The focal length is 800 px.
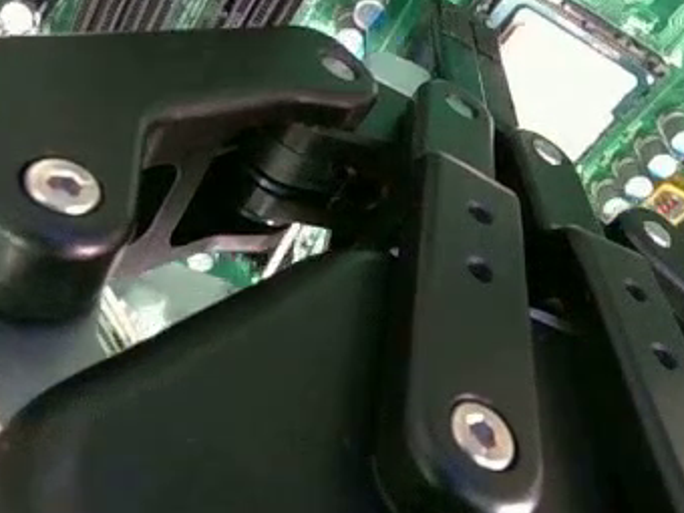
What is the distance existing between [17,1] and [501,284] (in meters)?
0.107

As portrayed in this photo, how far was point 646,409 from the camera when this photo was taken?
0.267 ft

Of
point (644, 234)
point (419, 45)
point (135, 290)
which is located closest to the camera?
point (644, 234)

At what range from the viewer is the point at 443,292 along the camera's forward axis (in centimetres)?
8.1

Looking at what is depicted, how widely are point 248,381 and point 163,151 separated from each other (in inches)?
1.44

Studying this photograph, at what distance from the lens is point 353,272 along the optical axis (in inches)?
3.50

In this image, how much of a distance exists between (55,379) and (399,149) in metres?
0.061

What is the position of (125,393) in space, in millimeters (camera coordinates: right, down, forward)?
(-17, 11, 64)

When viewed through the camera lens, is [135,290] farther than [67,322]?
Yes

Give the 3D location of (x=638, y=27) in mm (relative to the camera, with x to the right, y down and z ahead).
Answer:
(60, -47, 156)

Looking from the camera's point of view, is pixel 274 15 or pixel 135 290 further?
pixel 135 290

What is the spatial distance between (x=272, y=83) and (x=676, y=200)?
0.367 ft

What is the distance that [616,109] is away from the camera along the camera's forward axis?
162 millimetres

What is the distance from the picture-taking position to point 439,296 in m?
0.081

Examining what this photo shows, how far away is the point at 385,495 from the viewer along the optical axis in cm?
6.7

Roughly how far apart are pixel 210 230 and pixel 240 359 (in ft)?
0.146

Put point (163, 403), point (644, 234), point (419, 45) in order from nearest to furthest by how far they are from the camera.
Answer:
point (163, 403), point (644, 234), point (419, 45)

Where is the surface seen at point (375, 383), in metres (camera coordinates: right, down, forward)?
(0.003, 0.012, 0.077)

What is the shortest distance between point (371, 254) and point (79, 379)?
3.8cm

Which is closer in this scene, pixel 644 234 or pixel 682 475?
pixel 682 475

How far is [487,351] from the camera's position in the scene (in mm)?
77

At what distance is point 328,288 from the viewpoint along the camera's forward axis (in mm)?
85

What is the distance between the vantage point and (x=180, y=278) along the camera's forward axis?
0.225 metres
